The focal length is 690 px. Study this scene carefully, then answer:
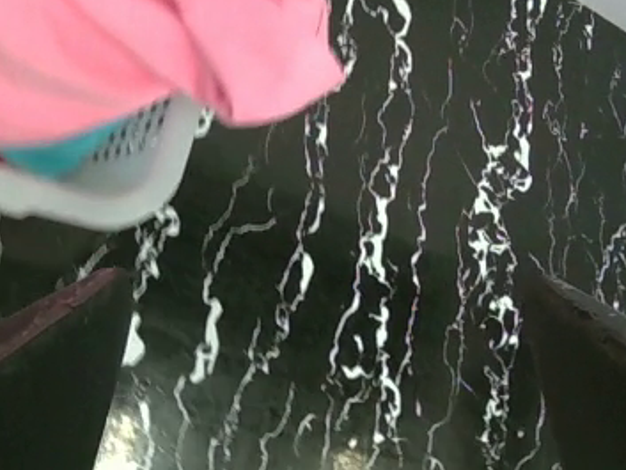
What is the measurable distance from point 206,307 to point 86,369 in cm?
32.1

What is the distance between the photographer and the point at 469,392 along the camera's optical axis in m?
0.532

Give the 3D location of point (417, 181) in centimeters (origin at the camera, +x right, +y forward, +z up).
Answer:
(8.2, 53.5, 4.2)

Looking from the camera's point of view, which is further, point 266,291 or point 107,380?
point 266,291

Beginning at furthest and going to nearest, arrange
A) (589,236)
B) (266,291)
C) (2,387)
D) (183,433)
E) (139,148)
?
1. (589,236)
2. (266,291)
3. (183,433)
4. (139,148)
5. (2,387)

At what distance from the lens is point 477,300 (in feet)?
1.797

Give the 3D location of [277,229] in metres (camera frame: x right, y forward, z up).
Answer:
(-0.024, 0.474, 0.004)

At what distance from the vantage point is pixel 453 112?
1.842 feet

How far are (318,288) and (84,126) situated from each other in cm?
20.5

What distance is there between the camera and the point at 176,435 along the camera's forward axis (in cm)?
42.7

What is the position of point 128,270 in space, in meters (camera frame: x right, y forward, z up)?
(-0.112, 0.425, -0.021)

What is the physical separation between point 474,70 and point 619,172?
0.190 metres

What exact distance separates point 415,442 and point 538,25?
0.387 metres

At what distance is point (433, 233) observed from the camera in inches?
21.11

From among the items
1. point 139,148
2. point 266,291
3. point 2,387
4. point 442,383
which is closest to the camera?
point 2,387

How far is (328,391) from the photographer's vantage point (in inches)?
18.79

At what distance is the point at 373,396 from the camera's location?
49.3 cm

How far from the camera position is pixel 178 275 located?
1.439 feet

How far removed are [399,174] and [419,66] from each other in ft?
0.311

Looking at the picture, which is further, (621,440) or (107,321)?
(107,321)

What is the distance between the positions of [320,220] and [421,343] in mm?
121

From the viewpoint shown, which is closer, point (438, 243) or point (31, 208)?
point (31, 208)

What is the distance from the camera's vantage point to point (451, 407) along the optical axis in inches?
20.61
